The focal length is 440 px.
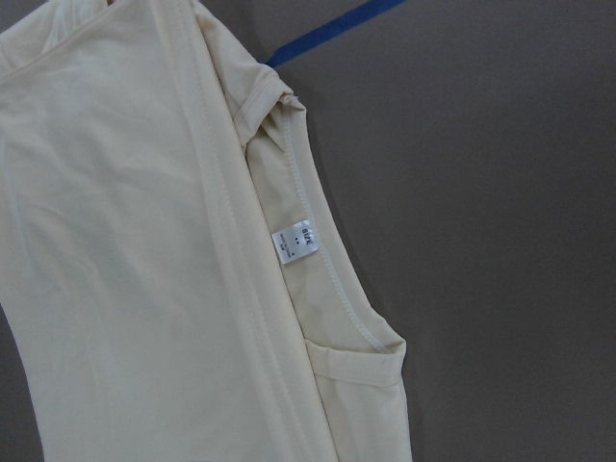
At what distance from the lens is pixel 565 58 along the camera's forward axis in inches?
8.80

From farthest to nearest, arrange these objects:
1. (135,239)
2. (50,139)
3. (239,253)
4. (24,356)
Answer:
(24,356)
(50,139)
(135,239)
(239,253)

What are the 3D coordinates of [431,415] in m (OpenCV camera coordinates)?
(0.070, 0.106, 0.253)

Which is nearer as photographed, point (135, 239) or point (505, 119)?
point (505, 119)

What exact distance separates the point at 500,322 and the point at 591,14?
0.16m

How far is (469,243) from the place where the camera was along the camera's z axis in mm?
243

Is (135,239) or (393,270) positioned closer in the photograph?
(393,270)

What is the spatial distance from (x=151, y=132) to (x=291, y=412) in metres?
0.21

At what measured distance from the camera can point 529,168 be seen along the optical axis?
23.1 centimetres

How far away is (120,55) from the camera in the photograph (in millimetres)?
318

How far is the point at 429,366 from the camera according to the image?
0.25 metres

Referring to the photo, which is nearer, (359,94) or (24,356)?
(359,94)

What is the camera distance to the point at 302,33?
27.1cm

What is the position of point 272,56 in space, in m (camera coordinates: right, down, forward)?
(-0.023, -0.109, 0.279)

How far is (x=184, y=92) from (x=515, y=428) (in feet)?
0.92

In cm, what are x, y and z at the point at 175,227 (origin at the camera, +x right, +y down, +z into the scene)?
(-9.0, -0.1, 29.9)

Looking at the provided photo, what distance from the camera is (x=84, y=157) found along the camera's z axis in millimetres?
326

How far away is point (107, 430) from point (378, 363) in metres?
0.22

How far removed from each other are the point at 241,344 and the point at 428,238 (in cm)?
13.7

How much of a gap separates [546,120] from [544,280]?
8.2 centimetres

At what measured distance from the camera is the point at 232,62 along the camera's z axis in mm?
277

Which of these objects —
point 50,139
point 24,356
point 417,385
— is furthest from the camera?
point 24,356

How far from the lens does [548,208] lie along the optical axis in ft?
0.75
